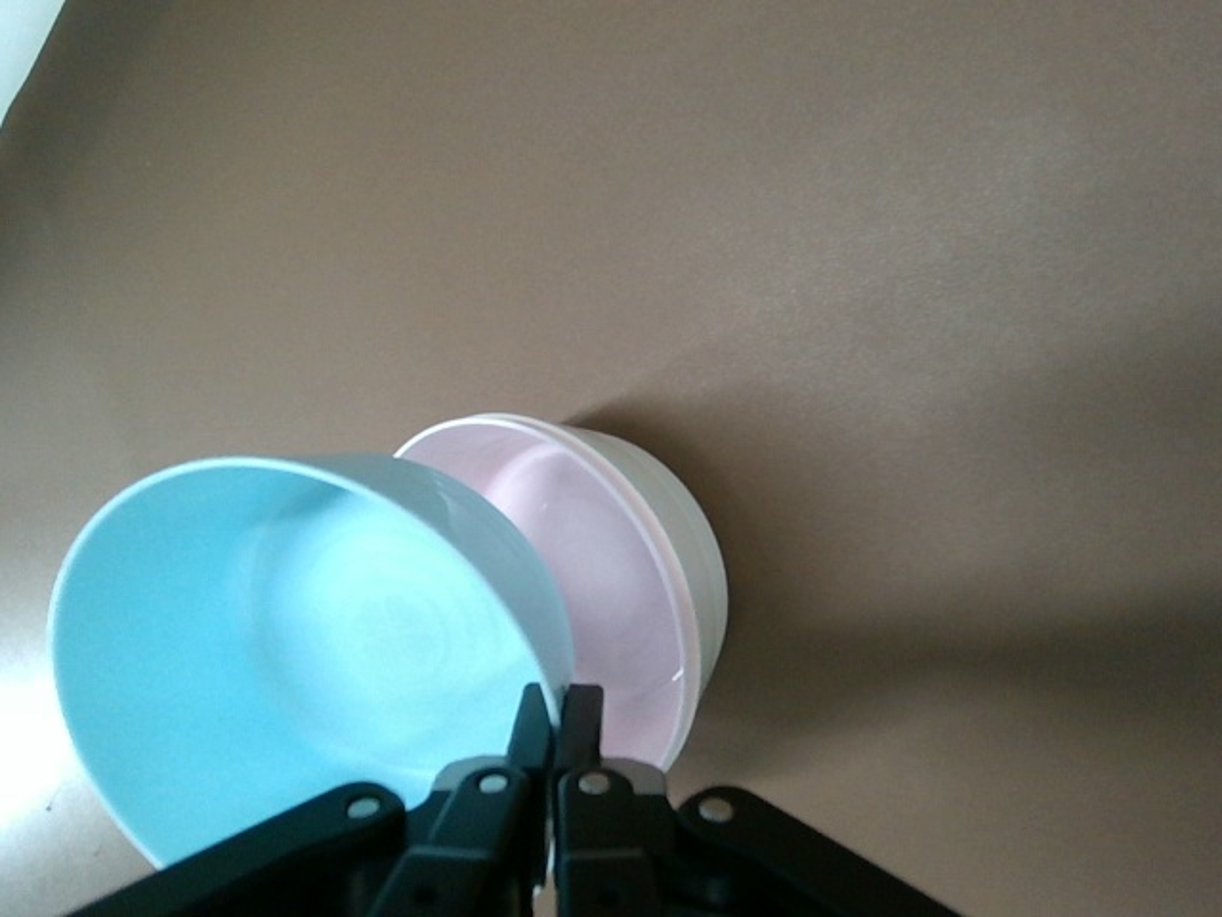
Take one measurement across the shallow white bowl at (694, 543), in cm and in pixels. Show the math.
Actual span ~ 10.0 cm
Opposite edges: (501, 414), (702, 695)
Span in the image = sqrt((702 - 501)**2 + (695 - 414)**2) = 345 px
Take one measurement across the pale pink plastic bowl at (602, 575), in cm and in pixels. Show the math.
Actual span ~ 9.9 cm
Opposite edges: (502, 413), (700, 695)
Span in the image = sqrt((700 - 502)**2 + (695 - 413)**2) = 345 px
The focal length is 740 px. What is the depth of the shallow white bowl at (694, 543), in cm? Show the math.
Distance = focal length * actual span / span in the image = 740 * 10.0 / 345 = 21.4 cm
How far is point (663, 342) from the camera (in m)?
0.226
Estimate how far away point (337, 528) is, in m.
0.191
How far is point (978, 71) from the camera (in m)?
0.171
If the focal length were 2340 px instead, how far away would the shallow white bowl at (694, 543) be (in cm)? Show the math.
Distance = focal length * actual span / span in the image = 2340 * 10.0 / 345 = 67.8 cm
